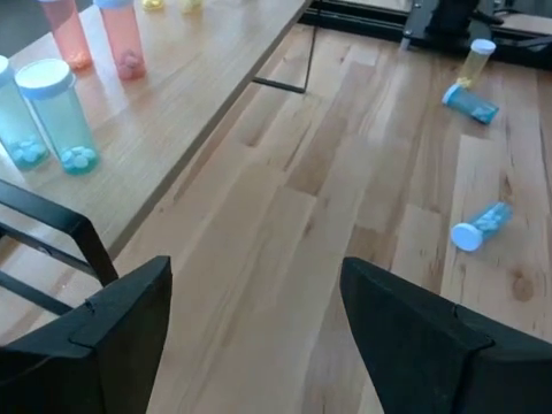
The pink bottle located at x=133, y=63 doesn't move, so does the white cap located at x=45, y=79 have to travel farther from the camera or closer to the camera to get to it? Answer: Farther.
The pale blue bottle located at x=476, y=230 is staying where it is; to get the white cap located at x=45, y=79 there, must it go farther from the camera or closer to it? Answer: Farther.
Is the white cap located at x=45, y=79 wider than 4 cm across? Answer: Nope.
To head to the pink bottle located at x=133, y=63, should the pale blue bottle located at x=476, y=230 move down or up in the image? Answer: Up.
